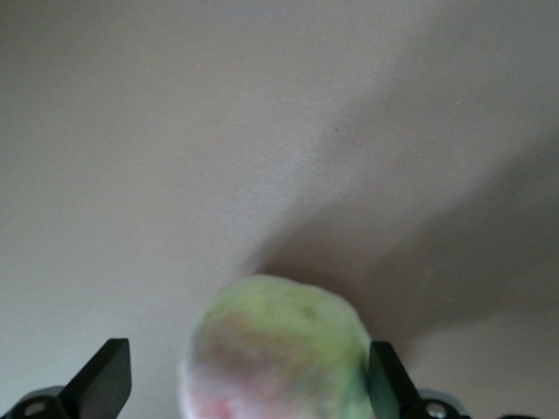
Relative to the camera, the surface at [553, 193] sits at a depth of 15 centimeters.
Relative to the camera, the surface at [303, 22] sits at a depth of 17 centimeters.
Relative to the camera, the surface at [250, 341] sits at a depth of 14 centimeters.
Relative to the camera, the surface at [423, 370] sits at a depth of 18 centimeters.
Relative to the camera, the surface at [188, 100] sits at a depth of 19 centimeters.
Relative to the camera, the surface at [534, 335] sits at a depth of 16 centimeters.
